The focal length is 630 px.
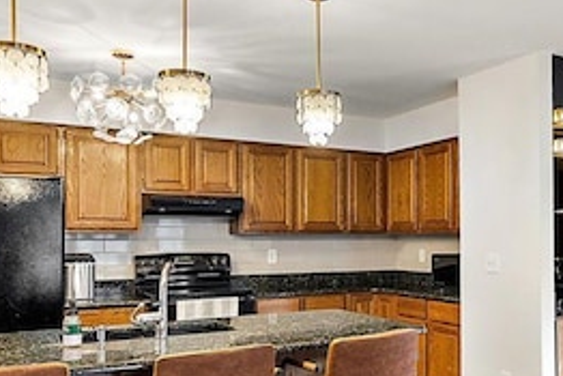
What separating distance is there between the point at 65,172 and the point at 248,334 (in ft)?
8.15

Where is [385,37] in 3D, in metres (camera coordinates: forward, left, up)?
(3.52, -0.59, 0.82)

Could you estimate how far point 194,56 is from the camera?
4060 millimetres

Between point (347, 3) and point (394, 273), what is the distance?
3256 millimetres

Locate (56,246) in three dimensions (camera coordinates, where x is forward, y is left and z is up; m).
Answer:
(3.99, 1.29, -0.36)

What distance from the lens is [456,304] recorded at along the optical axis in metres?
4.33

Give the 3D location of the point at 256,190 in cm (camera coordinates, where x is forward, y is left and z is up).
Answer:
(509, 16, -3)

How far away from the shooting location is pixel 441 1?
2.97 meters

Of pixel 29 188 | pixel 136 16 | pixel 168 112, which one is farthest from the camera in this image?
pixel 29 188

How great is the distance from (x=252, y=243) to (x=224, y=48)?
1.96 metres

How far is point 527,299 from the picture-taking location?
3.59 meters

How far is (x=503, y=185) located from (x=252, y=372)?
237cm

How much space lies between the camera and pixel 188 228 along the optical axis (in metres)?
5.13

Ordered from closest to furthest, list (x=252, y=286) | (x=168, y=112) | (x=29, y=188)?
(x=168, y=112)
(x=29, y=188)
(x=252, y=286)

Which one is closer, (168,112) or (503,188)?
(168,112)

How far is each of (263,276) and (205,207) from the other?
2.85 feet

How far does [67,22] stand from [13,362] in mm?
1954

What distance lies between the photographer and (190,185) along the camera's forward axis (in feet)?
16.1

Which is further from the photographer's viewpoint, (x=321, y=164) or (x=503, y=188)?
(x=321, y=164)

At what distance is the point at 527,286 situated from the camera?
3.60m

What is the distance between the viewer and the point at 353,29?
3.40 metres

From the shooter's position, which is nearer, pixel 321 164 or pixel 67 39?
pixel 67 39

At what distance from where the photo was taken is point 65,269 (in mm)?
4187
